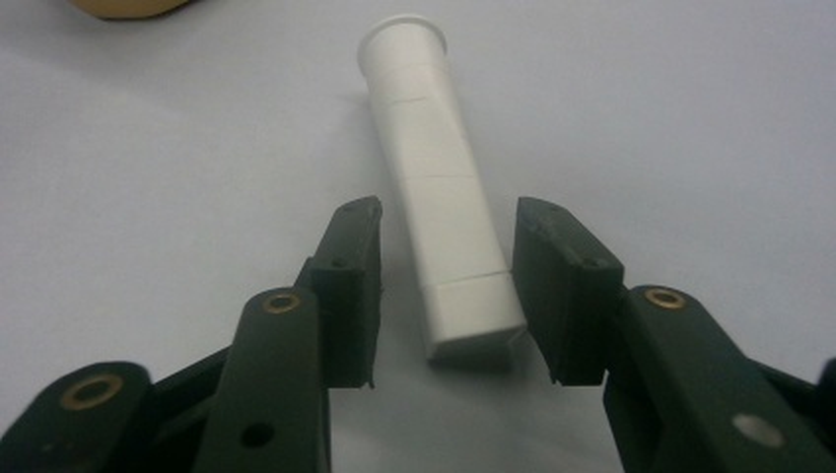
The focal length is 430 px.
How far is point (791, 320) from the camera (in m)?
0.108
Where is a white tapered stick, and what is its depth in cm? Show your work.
Position in the image: (440, 186)
Edge pixels: (401, 204), (482, 186)
Apparent span = sqrt((482 - 401)^2 + (204 - 186)^2) = 83 px
True span: about 1.9 cm
Distance = focal length * true span / apparent span = 430 * 1.9 / 83 = 9.8 cm
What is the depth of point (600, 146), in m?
0.132
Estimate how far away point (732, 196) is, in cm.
12.5
